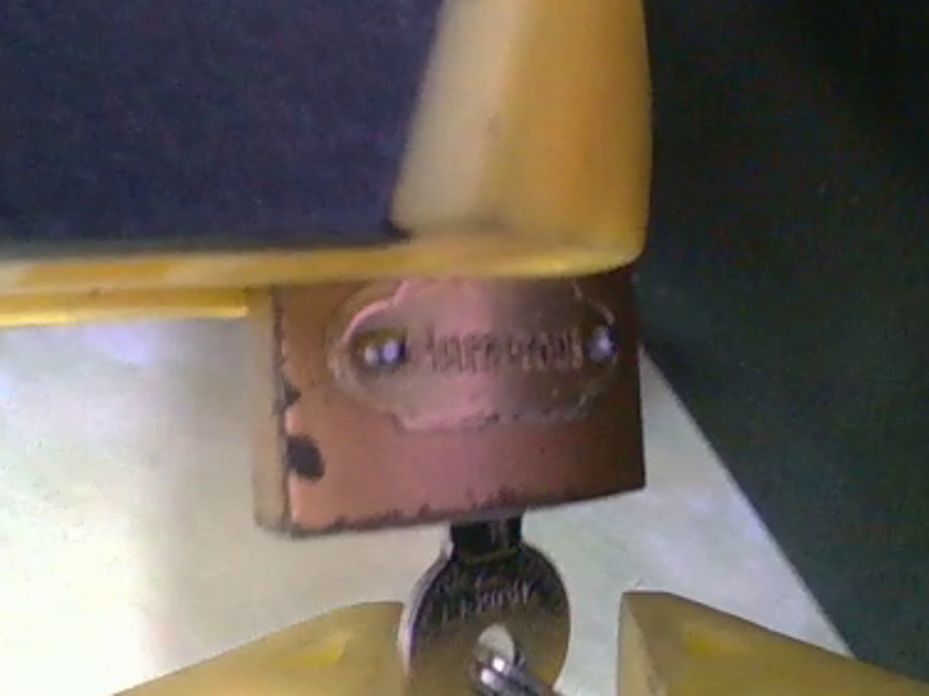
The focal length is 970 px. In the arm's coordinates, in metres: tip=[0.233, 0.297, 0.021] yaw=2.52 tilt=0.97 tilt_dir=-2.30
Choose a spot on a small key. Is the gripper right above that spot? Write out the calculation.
Small key: at (492, 586)
Going straight down, the gripper lands at: (514, 644)
Offset right in the image ≈ -0.005 m
Offset up in the image ≈ 0.002 m
Image right, in the arm's axes = (cos(yaw), sin(yaw)) = (cos(2.52), sin(2.52)) = (-0.813, 0.582)
Image up, in the arm's axes = (-sin(yaw), cos(yaw)) = (-0.582, -0.813)
Move = offset right · image right + offset up · image up = -0.005 · (-0.813, 0.582) + 0.002 · (-0.582, -0.813) = (0.003, -0.005) m
Goal = tip + move = (0.233, 0.297) + (0.003, -0.005) = (0.236, 0.292) m
Distance to move = √(0.003² + (-0.005)²) = 0.006 m
Lined up (within 0.02 m)? 0.006 < 0.02, so yes
